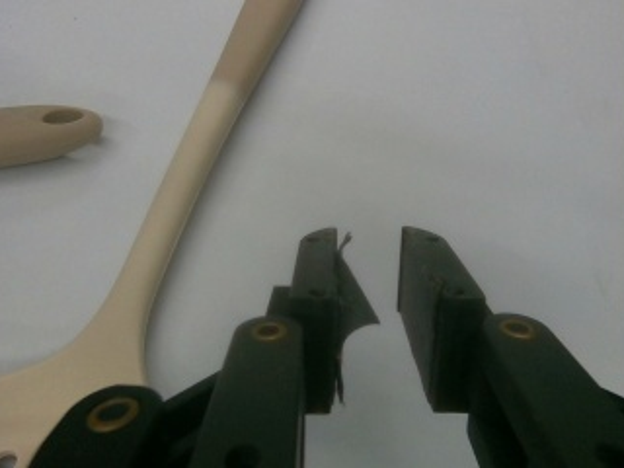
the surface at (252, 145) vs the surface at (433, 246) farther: The surface at (252, 145).
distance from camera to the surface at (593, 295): 0.170m.
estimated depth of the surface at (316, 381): 0.077m.
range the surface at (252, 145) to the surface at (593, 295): 0.157m.
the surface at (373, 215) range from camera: 0.176m.
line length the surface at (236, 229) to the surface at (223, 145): 0.040m.
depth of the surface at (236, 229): 0.170m.
